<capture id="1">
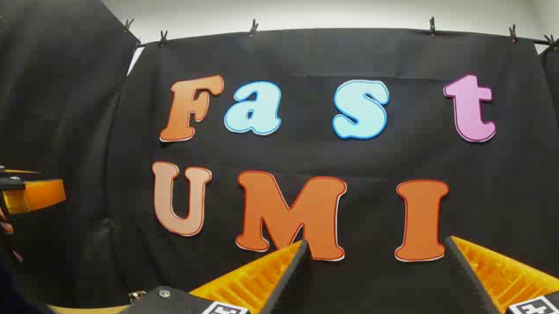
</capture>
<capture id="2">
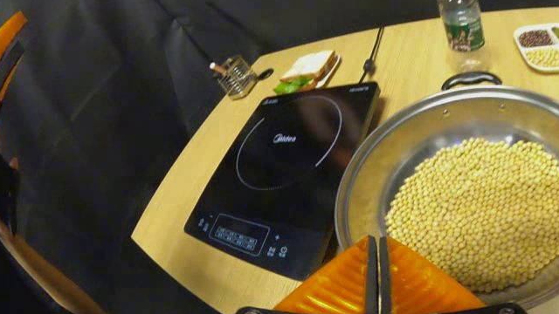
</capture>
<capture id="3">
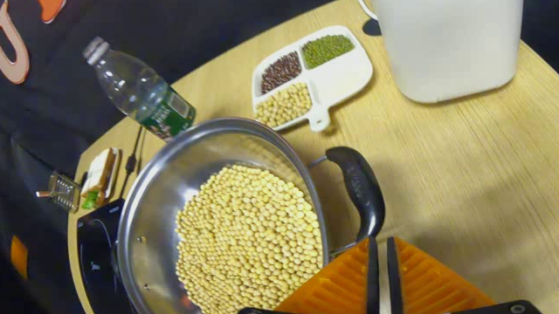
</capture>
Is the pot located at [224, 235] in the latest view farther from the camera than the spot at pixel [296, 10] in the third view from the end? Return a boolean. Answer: false
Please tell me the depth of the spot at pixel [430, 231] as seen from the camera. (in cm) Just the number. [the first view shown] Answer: 72.1
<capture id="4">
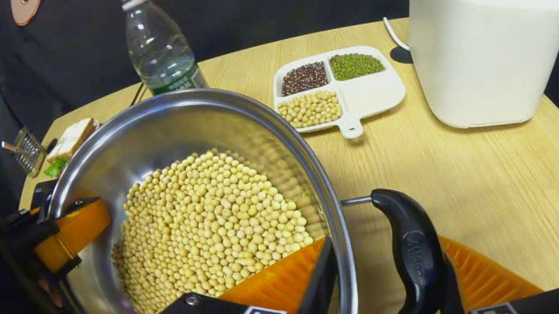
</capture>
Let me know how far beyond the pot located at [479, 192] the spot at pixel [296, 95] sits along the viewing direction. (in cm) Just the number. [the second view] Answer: 25.9
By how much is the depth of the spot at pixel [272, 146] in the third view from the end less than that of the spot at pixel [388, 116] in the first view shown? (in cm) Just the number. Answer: 43.5
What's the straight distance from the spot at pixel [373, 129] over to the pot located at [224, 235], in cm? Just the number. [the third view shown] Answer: 19.9
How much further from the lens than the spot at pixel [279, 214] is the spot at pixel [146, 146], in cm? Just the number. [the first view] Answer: 16.5
